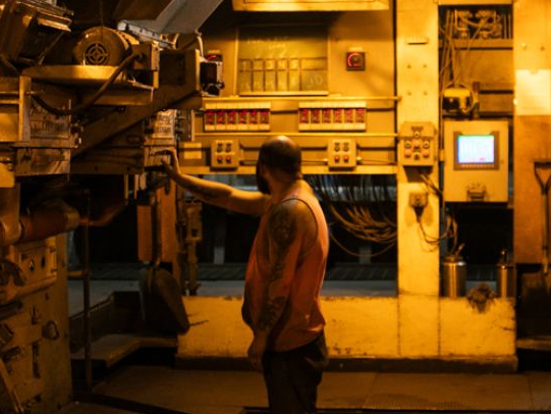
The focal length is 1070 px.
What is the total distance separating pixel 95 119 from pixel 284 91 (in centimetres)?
252

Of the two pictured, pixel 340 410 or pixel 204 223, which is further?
pixel 204 223

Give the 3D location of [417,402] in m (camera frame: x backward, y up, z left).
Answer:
(-6.76, -1.24, -0.90)

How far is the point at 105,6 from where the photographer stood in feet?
20.6

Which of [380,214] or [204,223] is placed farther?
[204,223]

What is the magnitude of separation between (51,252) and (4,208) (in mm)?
844

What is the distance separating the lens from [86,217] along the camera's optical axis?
20.7ft

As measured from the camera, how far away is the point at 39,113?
15.4 feet

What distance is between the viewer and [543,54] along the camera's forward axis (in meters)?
7.49

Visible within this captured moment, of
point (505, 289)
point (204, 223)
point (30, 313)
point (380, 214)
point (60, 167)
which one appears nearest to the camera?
point (60, 167)

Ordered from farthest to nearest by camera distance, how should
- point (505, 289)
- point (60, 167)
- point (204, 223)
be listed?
point (204, 223) > point (505, 289) > point (60, 167)

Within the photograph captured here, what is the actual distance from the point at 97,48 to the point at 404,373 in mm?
3632

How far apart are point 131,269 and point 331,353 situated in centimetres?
372

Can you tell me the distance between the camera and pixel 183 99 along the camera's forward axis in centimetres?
618

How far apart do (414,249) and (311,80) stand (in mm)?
1488

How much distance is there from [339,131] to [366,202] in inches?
59.8

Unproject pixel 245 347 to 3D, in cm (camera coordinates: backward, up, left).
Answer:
(-780, -101, 21)

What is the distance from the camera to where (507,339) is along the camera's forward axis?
750cm

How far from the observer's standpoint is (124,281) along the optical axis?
395 inches

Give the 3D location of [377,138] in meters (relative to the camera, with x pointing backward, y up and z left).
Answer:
(-7.70, 0.50, -0.74)

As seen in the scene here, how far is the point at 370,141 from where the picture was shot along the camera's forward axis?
7713 mm

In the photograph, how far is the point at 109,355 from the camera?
738 centimetres

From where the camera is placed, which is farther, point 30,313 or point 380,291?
point 380,291
